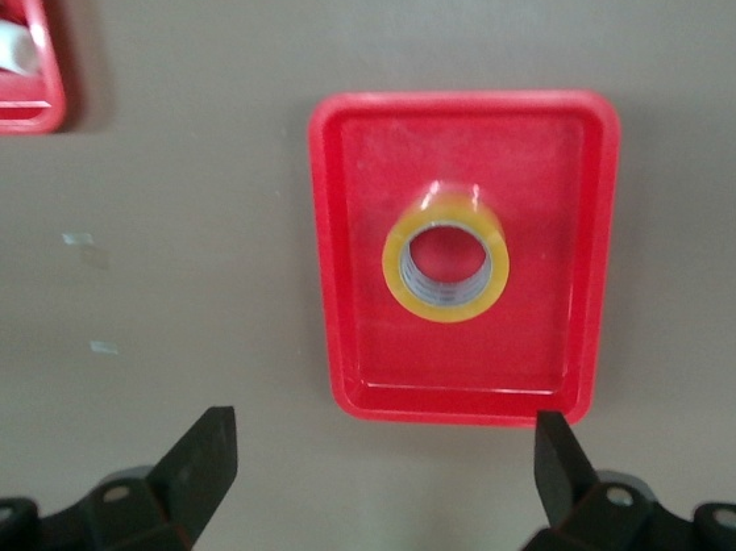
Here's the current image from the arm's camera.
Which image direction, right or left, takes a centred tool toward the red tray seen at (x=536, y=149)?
Right.

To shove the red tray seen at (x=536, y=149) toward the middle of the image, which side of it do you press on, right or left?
Right.

